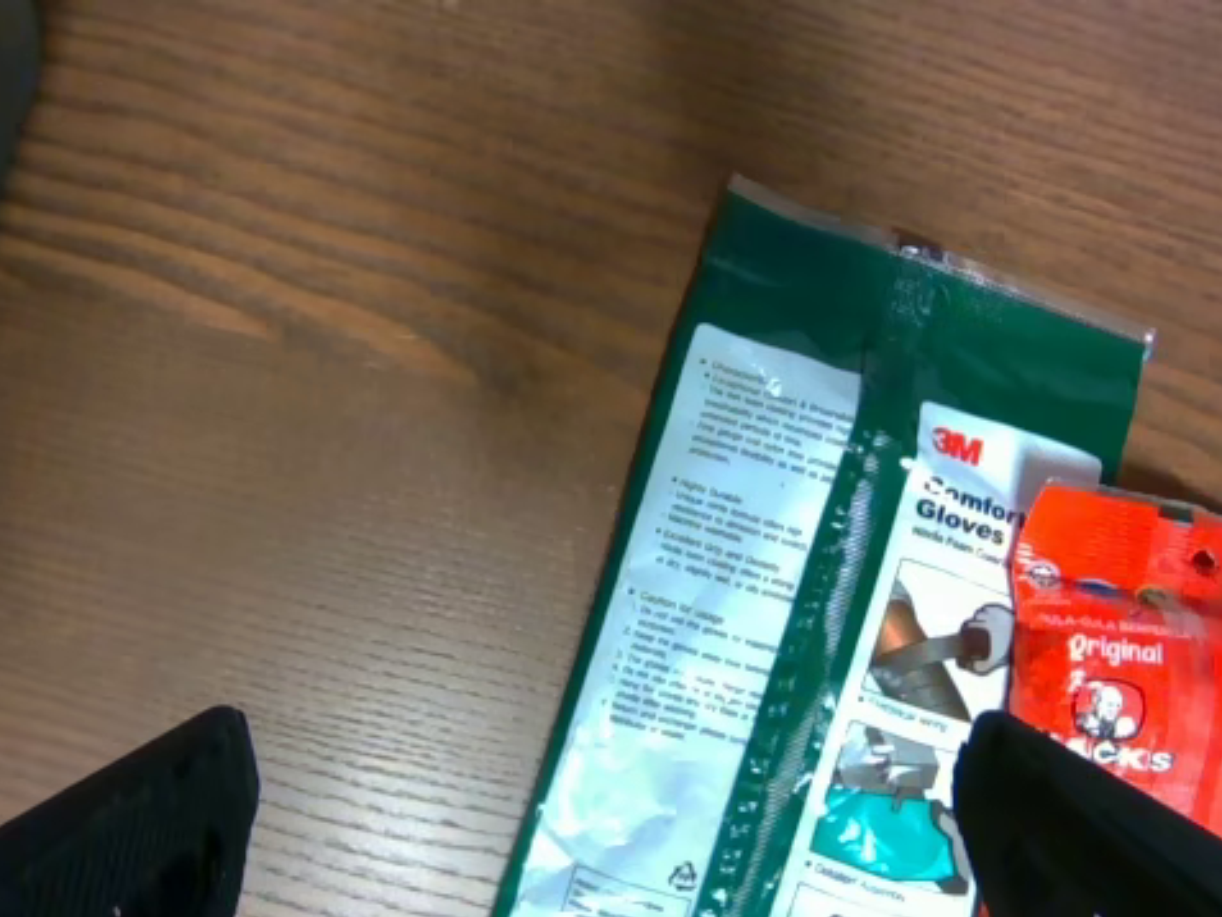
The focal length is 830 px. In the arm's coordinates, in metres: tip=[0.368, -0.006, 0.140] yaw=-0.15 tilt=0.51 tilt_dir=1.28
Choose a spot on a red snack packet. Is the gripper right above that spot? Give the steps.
Red snack packet: at (1200, 618)
Spot straight below the gripper: (550, 602)
Offset right in the image ≈ 0.178 m
Offset up in the image ≈ 0.000 m
Image right, in the arm's axes = (cos(yaw), sin(yaw)) = (cos(-0.15), sin(-0.15)) = (0.989, -0.149)
Image up, in the arm's axes = (-sin(yaw), cos(yaw)) = (0.149, 0.989)
Move = offset right × image right + offset up × image up = 0.178 × (0.989, -0.149) + 0.000 × (0.149, 0.989) = (0.176, -0.027) m
New position = tip + move = (0.368, -0.006) + (0.176, -0.027) = (0.544, -0.033) m
Length of the move = √(0.176² + (-0.027)²) = 0.178 m
Lined up (within 0.02 m)? 0.178 ≥ 0.02, so no
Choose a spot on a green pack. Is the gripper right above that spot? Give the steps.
Green pack: at (887, 393)
Spot straight below the gripper: (550, 602)
Offset right in the image ≈ 0.098 m
Offset up in the image ≈ 0.062 m
Image right, in the arm's axes = (cos(yaw), sin(yaw)) = (cos(-0.15), sin(-0.15)) = (0.989, -0.149)
Image up, in the arm's axes = (-sin(yaw), cos(yaw)) = (0.149, 0.989)
Move = offset right × image right + offset up × image up = 0.098 × (0.989, -0.149) + 0.062 × (0.149, 0.989) = (0.106, 0.047) m
New position = tip + move = (0.368, -0.006) + (0.106, 0.047) = (0.474, 0.041) m
Length of the move = √(0.106² + 0.047²) = 0.116 m
Lined up (within 0.02 m)? 0.116 ≥ 0.02, so no
